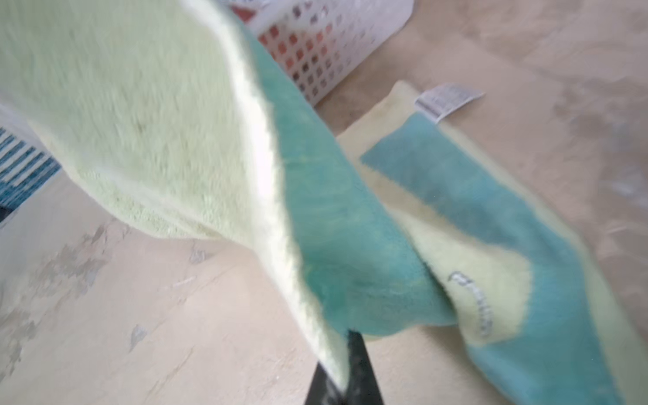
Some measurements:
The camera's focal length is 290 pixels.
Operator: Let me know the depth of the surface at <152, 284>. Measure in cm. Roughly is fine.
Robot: Looking through the camera, the surface at <152, 284> is about 27 centimeters away.
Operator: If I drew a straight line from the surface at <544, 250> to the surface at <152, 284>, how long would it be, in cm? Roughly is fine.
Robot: The real-world distance between the surface at <544, 250> and the surface at <152, 284> is approximately 29 centimeters.
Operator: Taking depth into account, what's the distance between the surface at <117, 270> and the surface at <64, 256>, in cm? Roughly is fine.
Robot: The segment joining the surface at <117, 270> and the surface at <64, 256> has a length of 11 centimeters.
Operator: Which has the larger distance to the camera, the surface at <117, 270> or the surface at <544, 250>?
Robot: Of the surface at <117, 270> and the surface at <544, 250>, the more remote from the camera is the surface at <117, 270>.
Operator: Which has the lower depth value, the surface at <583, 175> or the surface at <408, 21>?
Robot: For the surface at <583, 175> versus the surface at <408, 21>, closer to the camera is the surface at <583, 175>.
